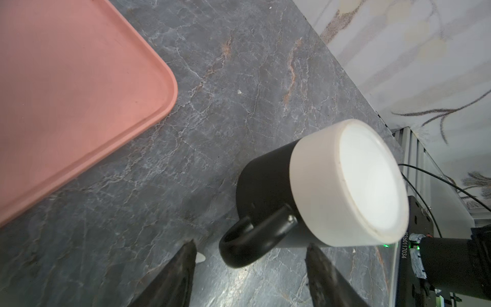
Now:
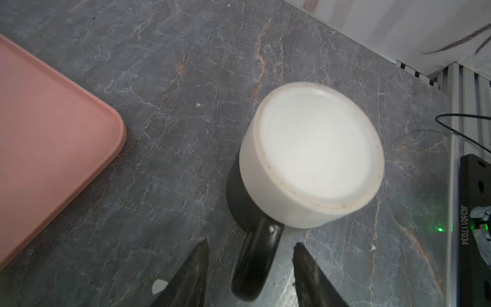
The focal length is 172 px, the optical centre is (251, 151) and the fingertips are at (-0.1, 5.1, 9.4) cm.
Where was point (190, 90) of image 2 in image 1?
[234, 75]
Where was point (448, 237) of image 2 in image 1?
[394, 251]
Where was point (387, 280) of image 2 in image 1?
[359, 276]
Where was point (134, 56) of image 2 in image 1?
[182, 17]
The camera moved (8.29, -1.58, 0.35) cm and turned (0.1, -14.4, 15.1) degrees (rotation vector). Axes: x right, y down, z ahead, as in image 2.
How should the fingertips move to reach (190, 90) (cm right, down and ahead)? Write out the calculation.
In image 1: (234, 75)
Lens distortion: small
Without the rotation = (234, 75) rotated by (-0.1, 14.4, -15.1) degrees = (258, 77)
Shift in x = 258 - 190 = 68 px
Pixels from centre = 258 - 251 = 7 px
Depth = (focal length * move right - pixels from centre * move ahead) / shift = (172 * 8.29 - 7 * 0.35) / 68 = (1425.88 - 2.45) / 68 = 1423.43 / 68 = 20.9 cm
Right of the camera ≈ -7.4 cm
Down from the camera ≈ -7.0 cm
Offset = (right, down, depth) - fingertips = (-7.4, -7.0, 20.9) - (-0.1, 5.1, 9.4) = (-7.3, -12.1, 11.5) cm
Is that point where the fingertips would close? no
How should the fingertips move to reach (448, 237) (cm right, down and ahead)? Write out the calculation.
In image 1: (394, 251)
Lens distortion: small
Without the rotation = (394, 251) rotated by (-0.1, 14.4, -15.1) degrees = (522, 224)
Shift in x = 522 - 448 = 74 px
Pixels from centre = 522 - 251 = 271 px
Depth = (focal length * move right - pixels from centre * move ahead) / shift = (172 * 8.29 - 271 * 0.35) / 74 = (1425.88 - 94.85) / 74 = 1331.03 / 74 = 18.0 cm
Right of the camera ≈ 20.8 cm
Down from the camera ≈ 8.5 cm
Offset = (right, down, depth) - fingertips = (20.8, 8.5, 18.0) - (-0.1, 5.1, 9.4) = (20.9, 3.4, 8.6) cm
Is that point where the fingertips would close? no
